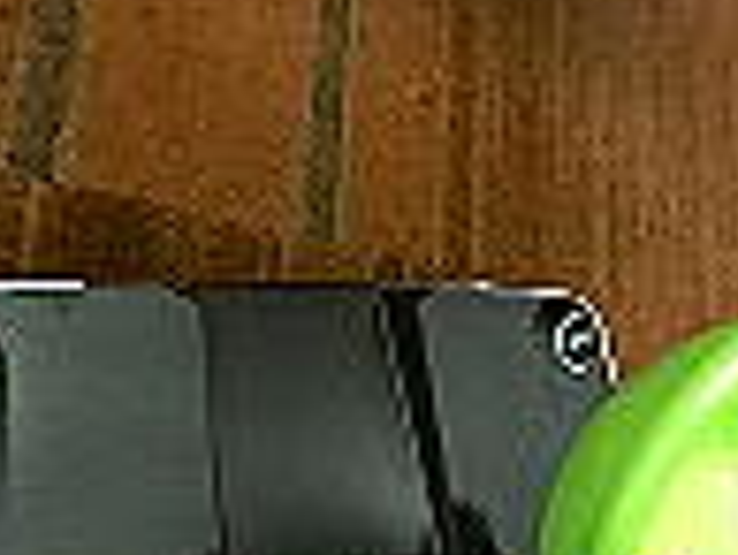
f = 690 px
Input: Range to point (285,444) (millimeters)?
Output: 517 millimeters.
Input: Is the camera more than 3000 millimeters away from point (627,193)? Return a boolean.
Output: False
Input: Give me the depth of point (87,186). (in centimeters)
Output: 73.6 centimeters.
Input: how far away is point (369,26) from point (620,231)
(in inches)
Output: 21.7 inches.
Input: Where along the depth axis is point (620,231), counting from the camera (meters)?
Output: 1.173 meters.
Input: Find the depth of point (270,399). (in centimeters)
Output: 53.6 centimeters.
